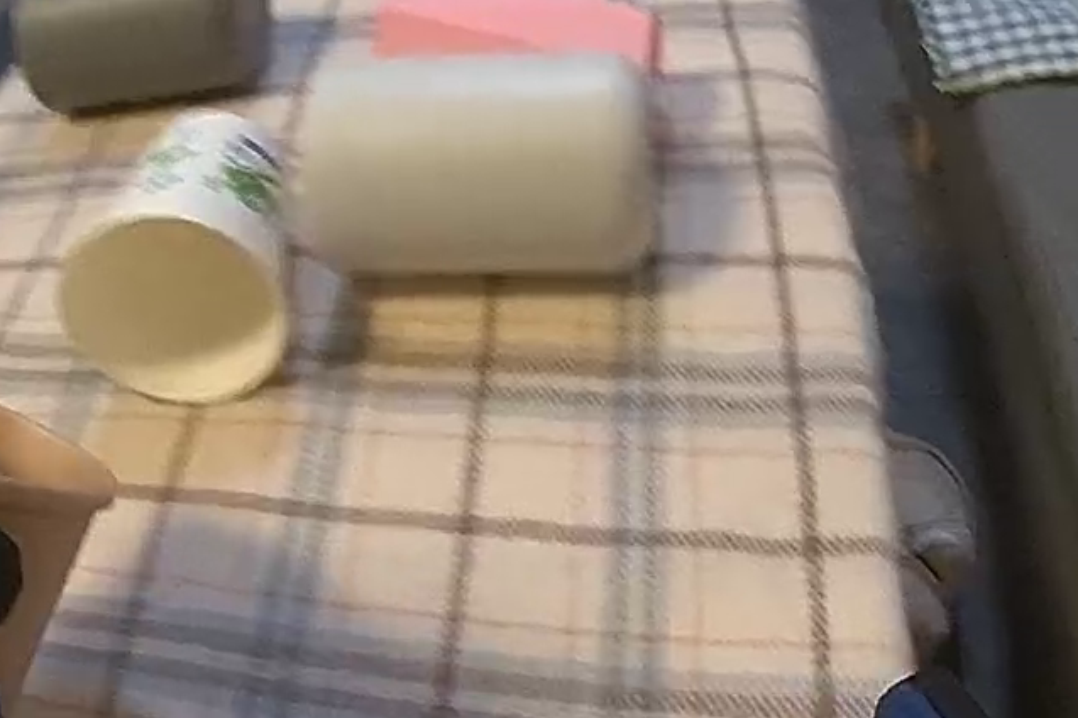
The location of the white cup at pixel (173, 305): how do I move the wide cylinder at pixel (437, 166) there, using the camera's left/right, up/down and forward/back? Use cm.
8.0 centimeters to the left; 4.0 centimeters down; 0.9 centimeters forward
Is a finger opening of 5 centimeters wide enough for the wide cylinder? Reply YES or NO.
NO
